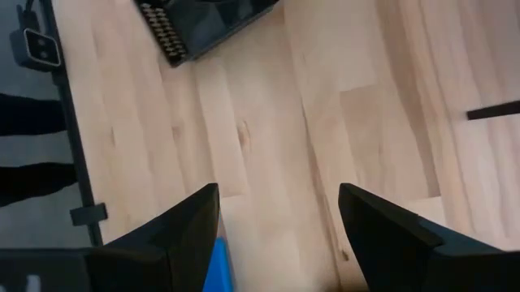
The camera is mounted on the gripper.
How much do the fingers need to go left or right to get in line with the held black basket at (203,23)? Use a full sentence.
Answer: Lining my fingers up with the held black basket at (203,23) takes a sideways move of 8.6 cm left.
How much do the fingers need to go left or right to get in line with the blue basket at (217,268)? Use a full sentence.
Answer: Lining my fingers up with the blue basket at (217,268) takes a sideways move of 6.4 cm left.
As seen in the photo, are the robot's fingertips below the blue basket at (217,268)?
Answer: No.
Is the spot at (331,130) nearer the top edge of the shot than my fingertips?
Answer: Yes.
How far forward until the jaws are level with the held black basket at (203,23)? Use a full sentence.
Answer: Along the tool axis, the held black basket at (203,23) sits beyond the tool tip by 30.1 cm.
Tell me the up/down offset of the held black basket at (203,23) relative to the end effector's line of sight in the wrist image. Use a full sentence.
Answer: Relative to where the jaws point in the wrist view, the held black basket at (203,23) is 8.9 cm up.
